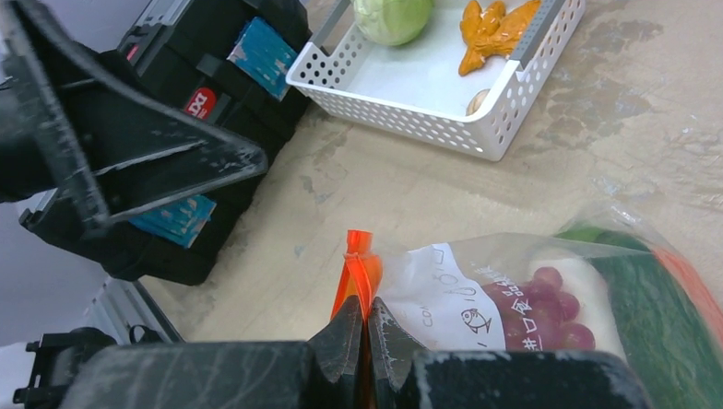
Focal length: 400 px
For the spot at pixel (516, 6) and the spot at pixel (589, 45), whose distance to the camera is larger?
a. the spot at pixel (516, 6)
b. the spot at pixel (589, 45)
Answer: a. the spot at pixel (516, 6)
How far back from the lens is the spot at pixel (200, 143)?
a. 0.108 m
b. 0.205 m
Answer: b. 0.205 m
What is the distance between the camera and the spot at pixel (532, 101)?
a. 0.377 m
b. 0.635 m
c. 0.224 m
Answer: a. 0.377 m
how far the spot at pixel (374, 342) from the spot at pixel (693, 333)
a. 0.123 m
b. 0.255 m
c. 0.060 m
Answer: b. 0.255 m
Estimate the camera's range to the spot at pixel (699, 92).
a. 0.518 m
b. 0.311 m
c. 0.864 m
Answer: b. 0.311 m
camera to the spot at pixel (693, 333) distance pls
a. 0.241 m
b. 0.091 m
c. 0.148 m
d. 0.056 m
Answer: a. 0.241 m
